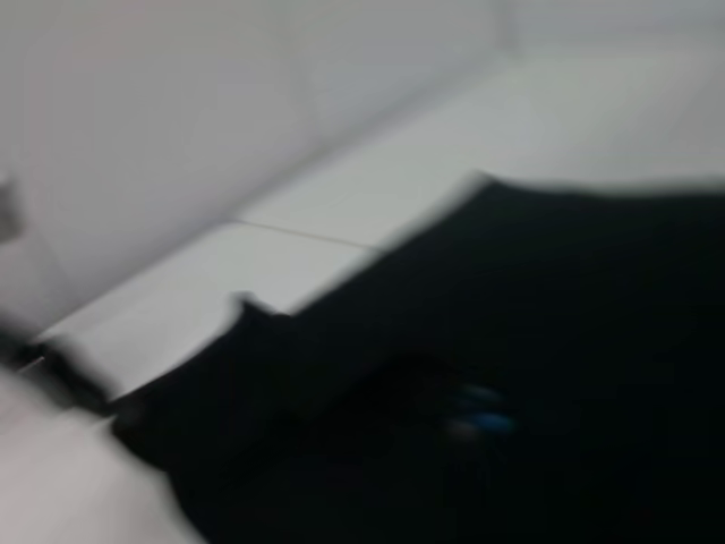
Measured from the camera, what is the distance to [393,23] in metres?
1.09

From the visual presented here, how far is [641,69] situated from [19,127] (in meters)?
0.71

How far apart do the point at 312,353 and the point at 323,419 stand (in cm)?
8.3

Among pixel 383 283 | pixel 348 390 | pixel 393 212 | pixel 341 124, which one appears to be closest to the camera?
pixel 348 390

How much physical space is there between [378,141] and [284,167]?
0.15 metres

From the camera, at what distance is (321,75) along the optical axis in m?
1.03

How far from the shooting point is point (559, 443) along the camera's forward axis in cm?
36.9

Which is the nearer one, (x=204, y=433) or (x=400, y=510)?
(x=400, y=510)

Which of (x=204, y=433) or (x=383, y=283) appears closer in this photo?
(x=204, y=433)

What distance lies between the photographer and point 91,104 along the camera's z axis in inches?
32.47

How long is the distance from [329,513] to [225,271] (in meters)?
0.40

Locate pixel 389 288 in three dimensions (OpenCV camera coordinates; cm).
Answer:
(1.6, 1.3, 57.4)

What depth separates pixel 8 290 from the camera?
2.644 feet

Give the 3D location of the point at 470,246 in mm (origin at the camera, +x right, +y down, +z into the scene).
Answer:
(86, -23, 586)

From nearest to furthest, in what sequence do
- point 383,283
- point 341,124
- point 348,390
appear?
point 348,390
point 383,283
point 341,124

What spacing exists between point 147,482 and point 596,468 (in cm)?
30.6

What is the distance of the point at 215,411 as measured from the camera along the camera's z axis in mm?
506

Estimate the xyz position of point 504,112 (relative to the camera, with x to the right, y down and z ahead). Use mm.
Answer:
(166, -197, 846)

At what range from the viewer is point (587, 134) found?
2.290ft

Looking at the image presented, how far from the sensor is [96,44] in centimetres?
81.5

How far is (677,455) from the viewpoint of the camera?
0.34m

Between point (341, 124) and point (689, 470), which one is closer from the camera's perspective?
point (689, 470)

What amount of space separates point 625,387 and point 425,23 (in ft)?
2.92
